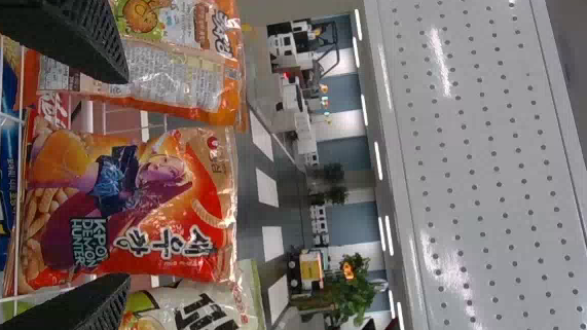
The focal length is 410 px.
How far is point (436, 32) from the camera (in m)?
0.441
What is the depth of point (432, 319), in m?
0.396
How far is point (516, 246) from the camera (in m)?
0.396
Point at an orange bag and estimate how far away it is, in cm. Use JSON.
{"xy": [114, 204], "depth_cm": 36.6}
